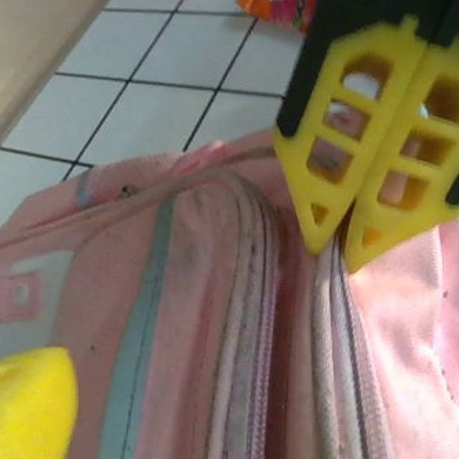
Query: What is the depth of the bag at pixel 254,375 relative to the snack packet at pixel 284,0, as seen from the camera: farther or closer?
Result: Closer.
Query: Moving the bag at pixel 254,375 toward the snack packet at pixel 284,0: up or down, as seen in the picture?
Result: Up.
